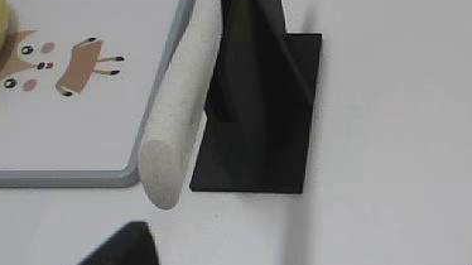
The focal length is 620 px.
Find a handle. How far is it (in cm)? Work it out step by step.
Location: (181, 119)
Opposite edges: (159, 91), (204, 104)
Apparent size = √((204 − 159)² + (104 − 91)²) = 47 px
Real size ≈ 2.2 cm
Distance from the camera = focal length × real size ÷ apparent size = 620 × 2.2 ÷ 47 = 29.0 cm
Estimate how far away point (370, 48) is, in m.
0.502
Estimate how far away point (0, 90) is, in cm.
49.5
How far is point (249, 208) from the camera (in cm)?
41.5
